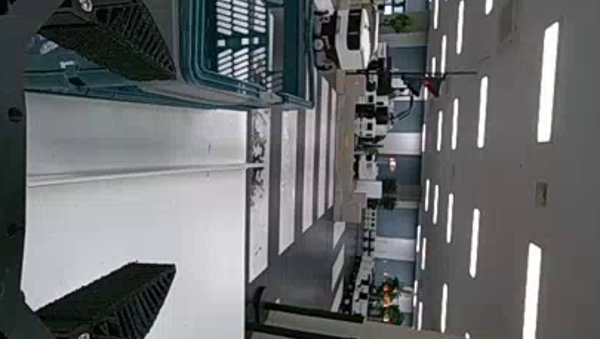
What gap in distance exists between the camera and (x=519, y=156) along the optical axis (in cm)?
420.2

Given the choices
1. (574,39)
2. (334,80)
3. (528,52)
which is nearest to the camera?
(574,39)

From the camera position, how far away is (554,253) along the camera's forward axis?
10.562ft

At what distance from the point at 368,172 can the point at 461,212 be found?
303.5cm

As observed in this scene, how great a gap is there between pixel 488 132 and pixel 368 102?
397.6 cm

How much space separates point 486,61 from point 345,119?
283.7cm

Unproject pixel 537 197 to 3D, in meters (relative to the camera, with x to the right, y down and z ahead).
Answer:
(2.686, 0.321, 3.650)

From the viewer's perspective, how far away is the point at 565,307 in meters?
2.99

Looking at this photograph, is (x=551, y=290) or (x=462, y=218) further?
(x=462, y=218)

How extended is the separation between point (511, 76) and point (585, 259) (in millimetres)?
2883

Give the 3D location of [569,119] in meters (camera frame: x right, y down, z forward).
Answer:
(2.590, -0.484, 3.103)

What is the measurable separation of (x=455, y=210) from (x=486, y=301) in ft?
9.49

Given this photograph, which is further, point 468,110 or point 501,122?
point 468,110

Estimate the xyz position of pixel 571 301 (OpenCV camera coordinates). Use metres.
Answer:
(2.453, 1.197, 2.915)

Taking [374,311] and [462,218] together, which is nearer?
[462,218]

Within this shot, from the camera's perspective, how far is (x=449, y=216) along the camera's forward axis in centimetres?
816.5

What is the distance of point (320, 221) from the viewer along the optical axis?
530.7 cm

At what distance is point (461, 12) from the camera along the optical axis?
25.614 ft

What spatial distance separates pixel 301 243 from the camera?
413.2cm

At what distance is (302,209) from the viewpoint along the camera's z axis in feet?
13.64

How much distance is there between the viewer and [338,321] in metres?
2.90

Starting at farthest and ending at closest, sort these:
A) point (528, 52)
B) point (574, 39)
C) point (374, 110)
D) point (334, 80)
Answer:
point (374, 110)
point (334, 80)
point (528, 52)
point (574, 39)

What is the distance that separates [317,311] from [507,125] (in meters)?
3.95
